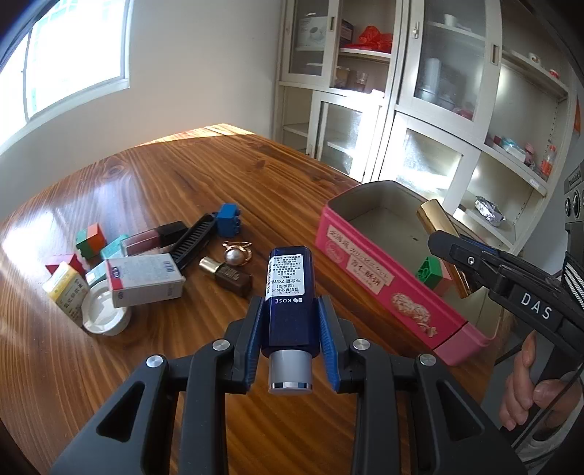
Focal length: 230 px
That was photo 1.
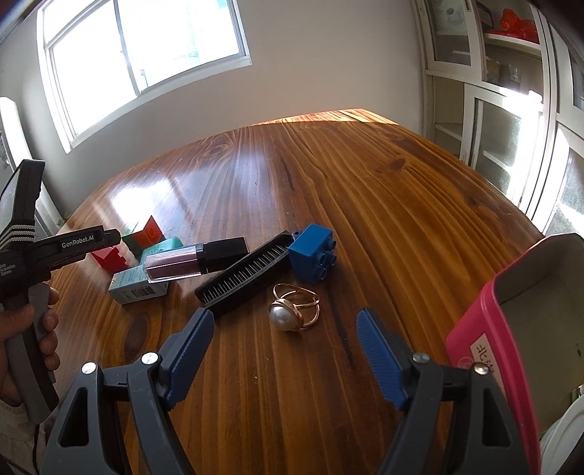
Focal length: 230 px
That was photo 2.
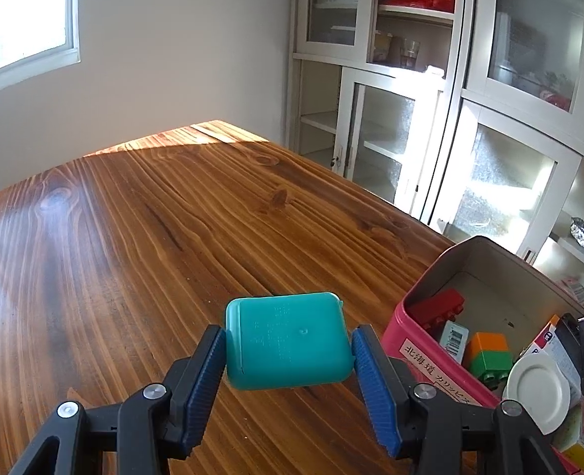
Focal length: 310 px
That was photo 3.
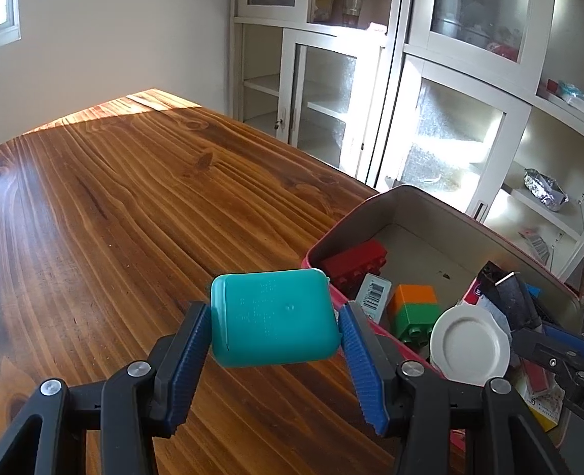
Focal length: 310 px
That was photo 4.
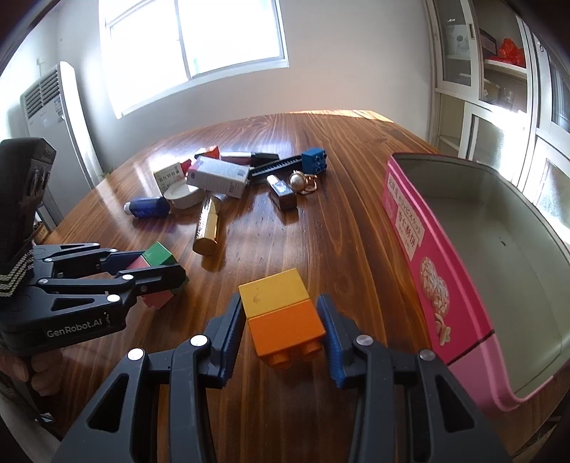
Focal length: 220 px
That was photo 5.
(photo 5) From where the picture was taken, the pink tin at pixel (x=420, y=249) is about 136 mm away.
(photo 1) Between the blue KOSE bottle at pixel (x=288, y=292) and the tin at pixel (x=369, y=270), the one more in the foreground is the blue KOSE bottle.
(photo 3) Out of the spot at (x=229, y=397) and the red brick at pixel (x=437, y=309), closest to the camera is the spot at (x=229, y=397).
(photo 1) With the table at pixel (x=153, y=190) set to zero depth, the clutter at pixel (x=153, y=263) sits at -164 mm.
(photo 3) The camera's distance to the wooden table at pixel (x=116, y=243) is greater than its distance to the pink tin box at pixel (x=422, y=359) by 142 mm.
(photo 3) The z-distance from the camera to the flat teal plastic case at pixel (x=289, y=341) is 113 mm.
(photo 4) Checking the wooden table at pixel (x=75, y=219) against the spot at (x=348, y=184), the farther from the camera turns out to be the spot at (x=348, y=184).
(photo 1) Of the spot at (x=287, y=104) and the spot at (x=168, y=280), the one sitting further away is the spot at (x=287, y=104).
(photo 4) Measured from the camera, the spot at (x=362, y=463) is 162 mm away.
